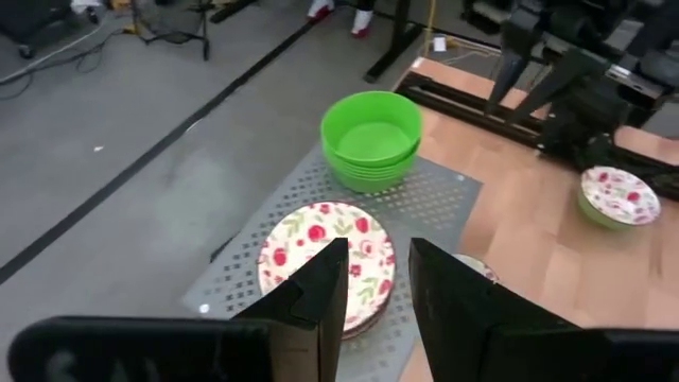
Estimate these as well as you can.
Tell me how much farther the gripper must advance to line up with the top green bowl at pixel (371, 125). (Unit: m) About 0.372 metres along the axis.
